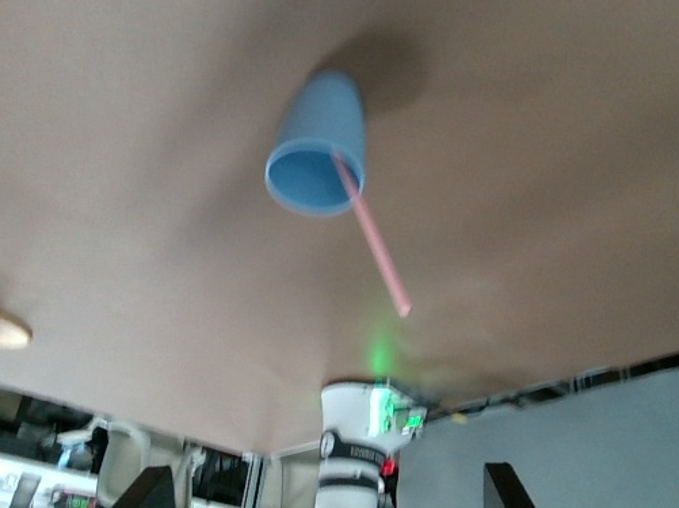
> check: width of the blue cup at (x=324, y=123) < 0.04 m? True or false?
false
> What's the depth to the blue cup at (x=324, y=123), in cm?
I'd estimate 40.4 cm.
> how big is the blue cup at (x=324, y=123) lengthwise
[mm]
It's about 121 mm long.
